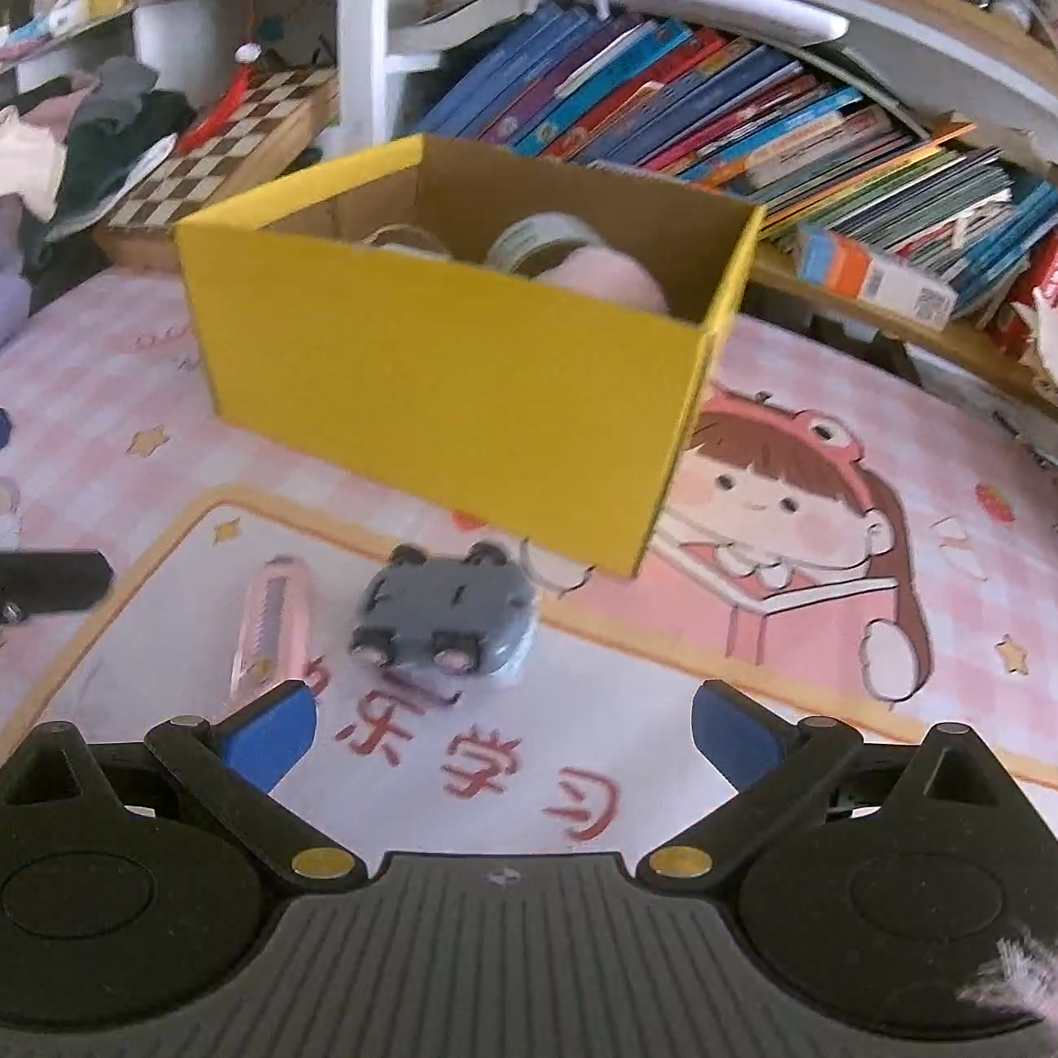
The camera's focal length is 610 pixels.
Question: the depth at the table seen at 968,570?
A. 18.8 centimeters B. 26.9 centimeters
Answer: B. 26.9 centimeters

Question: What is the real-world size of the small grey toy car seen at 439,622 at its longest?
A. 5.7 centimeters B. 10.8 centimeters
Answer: A. 5.7 centimeters

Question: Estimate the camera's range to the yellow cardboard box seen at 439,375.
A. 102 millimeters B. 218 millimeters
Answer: B. 218 millimeters

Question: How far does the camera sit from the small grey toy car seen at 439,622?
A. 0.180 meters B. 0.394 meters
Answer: A. 0.180 meters

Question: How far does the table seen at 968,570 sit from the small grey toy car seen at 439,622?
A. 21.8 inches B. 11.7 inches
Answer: B. 11.7 inches

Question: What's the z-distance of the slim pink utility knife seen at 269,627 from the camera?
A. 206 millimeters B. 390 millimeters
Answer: A. 206 millimeters

